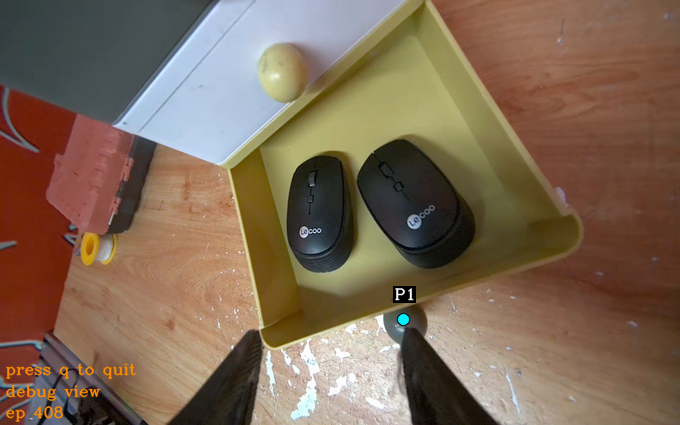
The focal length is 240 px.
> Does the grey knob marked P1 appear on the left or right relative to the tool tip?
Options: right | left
right
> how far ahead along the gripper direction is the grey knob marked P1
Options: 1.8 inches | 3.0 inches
1.8 inches
